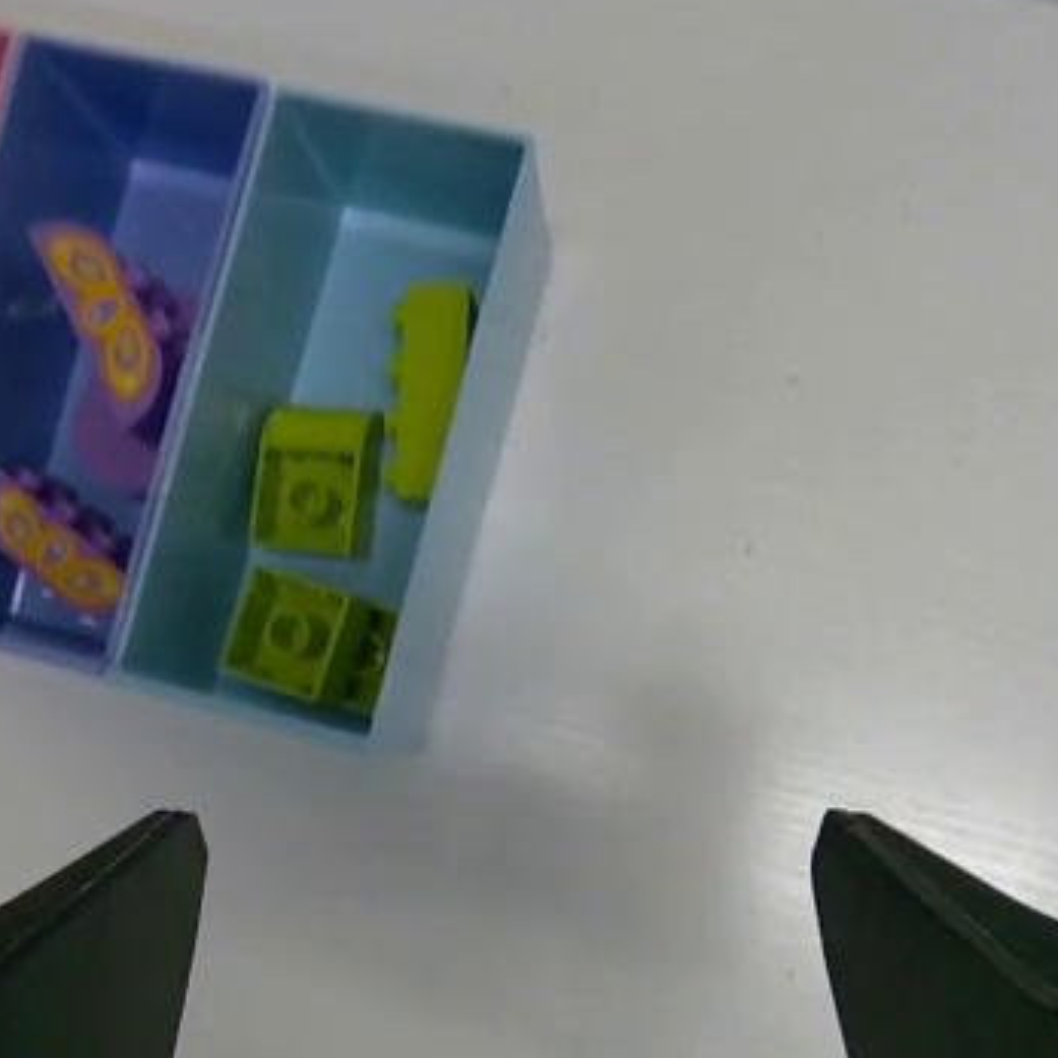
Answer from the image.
[INFO] object width the chunky green plastic brick at column 300, row 629: 3.8 centimeters
[INFO] object width the green lego at column 312, row 507: 3.6 centimeters
[INFO] camera depth of the green lego at column 312, row 507: 36.7 centimeters
[INFO] the chunky green plastic brick at column 300, row 629 distance from lens: 34.6 centimeters
